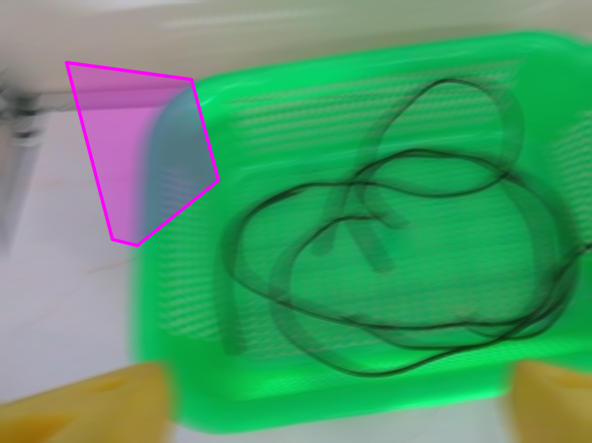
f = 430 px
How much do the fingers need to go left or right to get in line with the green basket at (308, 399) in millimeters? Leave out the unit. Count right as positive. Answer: -16
